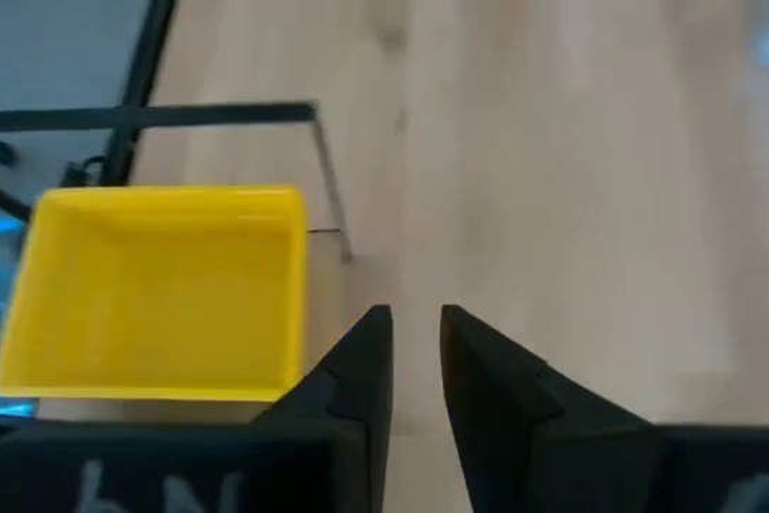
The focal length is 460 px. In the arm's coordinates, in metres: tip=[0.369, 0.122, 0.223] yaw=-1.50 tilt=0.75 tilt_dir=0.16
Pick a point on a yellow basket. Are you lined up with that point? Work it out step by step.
Yellow basket: at (158, 307)
Spot straight below the gripper: (404, 407)
Gap right in the picture ~ -0.155 m
Gap up in the picture ~ 0.057 m
Picture right, in the arm's axes = (cos(yaw), sin(yaw)) = (cos(-1.50), sin(-1.50)) = (0.071, -0.997)
Picture up, in the arm's axes = (-sin(yaw), cos(yaw)) = (0.997, 0.071)
Move = gap right * picture right + gap up * picture up = -0.155 * (0.071, -0.997) + 0.057 * (0.997, 0.071) = (0.046, 0.159) m
New position = tip + move = (0.369, 0.122) + (0.046, 0.159) = (0.415, 0.281) m
Distance to move = sqrt(0.046**2 + 0.159**2) = 0.166 m
Lined up (within 0.02 m)? 0.166 >= 0.02, so no
